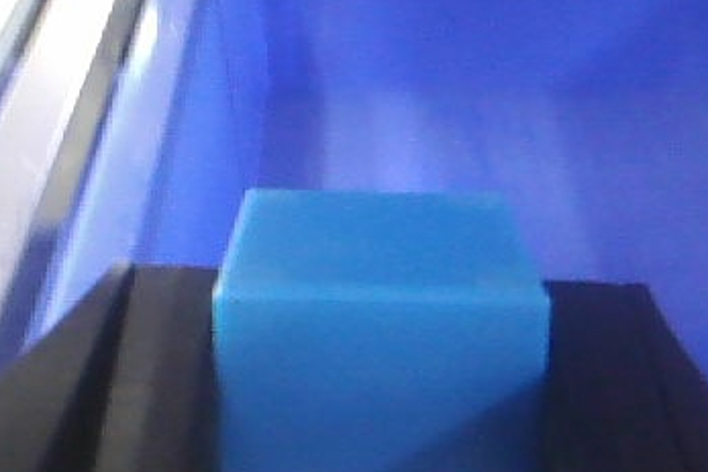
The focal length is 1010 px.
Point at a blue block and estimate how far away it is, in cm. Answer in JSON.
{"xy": [380, 387], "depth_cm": 10.2}
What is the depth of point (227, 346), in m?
0.101
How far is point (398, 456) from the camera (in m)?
0.105
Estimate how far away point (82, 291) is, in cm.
25.8
